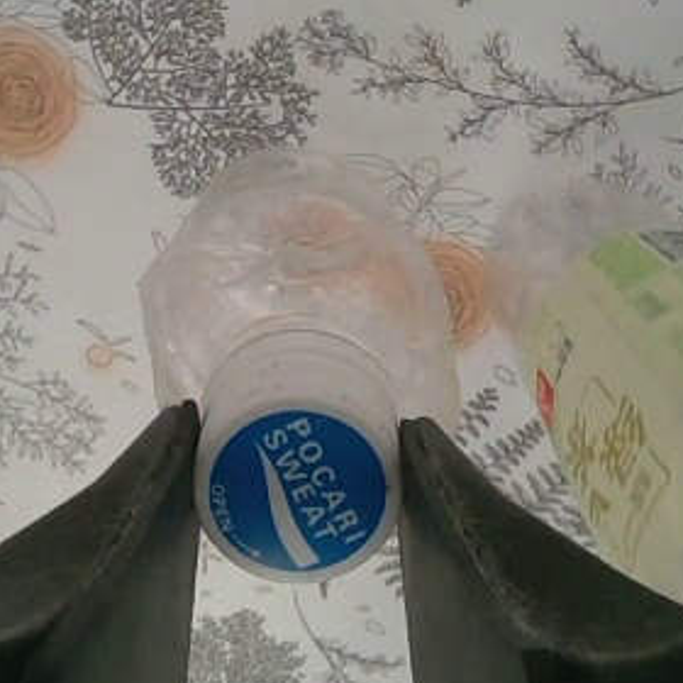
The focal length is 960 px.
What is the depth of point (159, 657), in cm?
10.6
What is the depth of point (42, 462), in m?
0.34
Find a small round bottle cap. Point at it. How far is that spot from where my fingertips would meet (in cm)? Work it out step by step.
Where the fingertips would meet: pixel (300, 429), depth ≈ 14.9 cm
Small round bottle cap: pixel (298, 437), depth ≈ 12.9 cm
Ahead = object depth − fingertip depth = 12.9 − 14.9 = -2.0 cm
Right of the fingertips ≈ 0.0 cm
Down from the fingertips ≈ -0.1 cm
Distance = √(ahead² + right² + down²) = √((-2.0)² + 0.0² + (-0.1)²) = 2.0 cm
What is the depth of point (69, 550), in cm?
8.9
